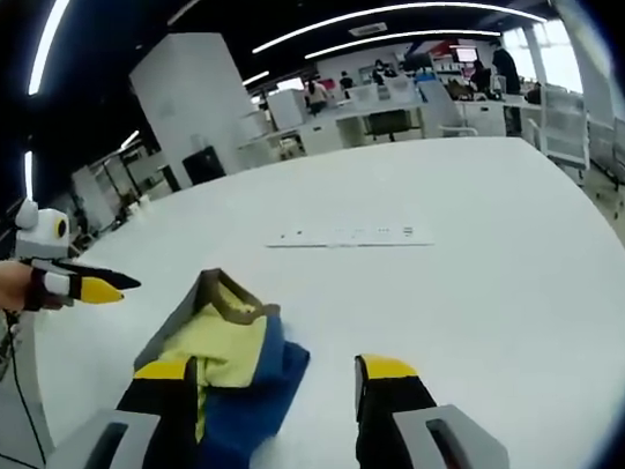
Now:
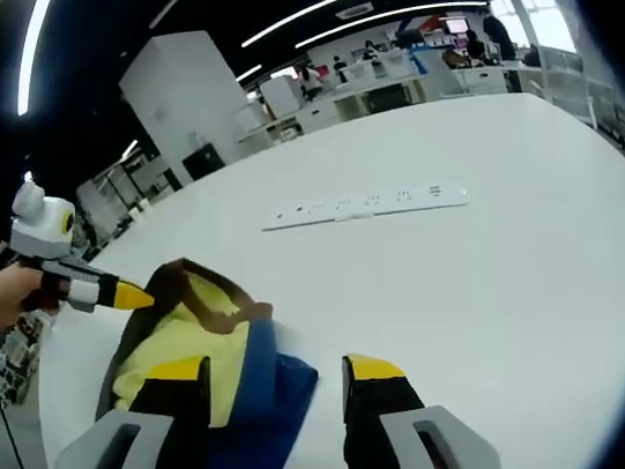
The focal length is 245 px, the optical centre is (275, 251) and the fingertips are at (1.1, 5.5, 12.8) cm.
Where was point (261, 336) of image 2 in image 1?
[274, 327]
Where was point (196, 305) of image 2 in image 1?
[221, 304]
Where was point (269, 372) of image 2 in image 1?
[279, 352]
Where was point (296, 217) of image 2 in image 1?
[298, 239]
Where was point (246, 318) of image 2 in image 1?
[263, 314]
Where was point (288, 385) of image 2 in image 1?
[291, 362]
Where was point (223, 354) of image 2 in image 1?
[244, 338]
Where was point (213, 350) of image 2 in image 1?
[234, 337]
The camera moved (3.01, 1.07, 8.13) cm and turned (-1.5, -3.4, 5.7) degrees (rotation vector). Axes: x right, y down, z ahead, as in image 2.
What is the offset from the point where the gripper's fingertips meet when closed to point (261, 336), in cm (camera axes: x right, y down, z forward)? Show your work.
In image 1: (274, 327)
Lens distortion: small
With the camera's turn undone = (274, 327) rotated by (1.5, 3.4, -5.7) degrees = (296, 319)
Shift in x = 296 - 261 = 35 px
Pixels from centre = 296 - 275 = 21 px
Depth = (focal length × move right - pixels from centre × move ahead) / shift = (245 × 3.01 - 21 × 8.13) / 35 = (737.45 - 170.73) / 35 = 566.72 / 35 = 16.2 cm
Right of the camera ≈ -0.9 cm
Down from the camera ≈ 5.9 cm
Offset = (right, down, depth) - fingertips = (-0.9, 5.9, 16.2) - (1.1, 5.5, 12.8) = (-2.0, 0.4, 3.4) cm
Would closing now pinch that exact spot? no
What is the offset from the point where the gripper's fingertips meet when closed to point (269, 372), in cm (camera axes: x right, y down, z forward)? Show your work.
In image 1: (279, 352)
Lens distortion: small
With the camera's turn undone = (279, 352) rotated by (1.5, 3.4, -5.7) degrees = (303, 343)
Shift in x = 303 - 269 = 34 px
Pixels from centre = 303 - 275 = 28 px
Depth = (focal length × move right - pixels from centre × move ahead) / shift = (245 × 3.01 - 28 × 8.13) / 34 = (737.45 - 227.64) / 34 = 509.81 / 34 = 15.0 cm
Right of the camera ≈ -0.4 cm
Down from the camera ≈ 8.2 cm
Offset = (right, down, depth) - fingertips = (-0.4, 8.2, 15.0) - (1.1, 5.5, 12.8) = (-1.5, 2.7, 2.2) cm
Would closing now pinch that exact spot? no
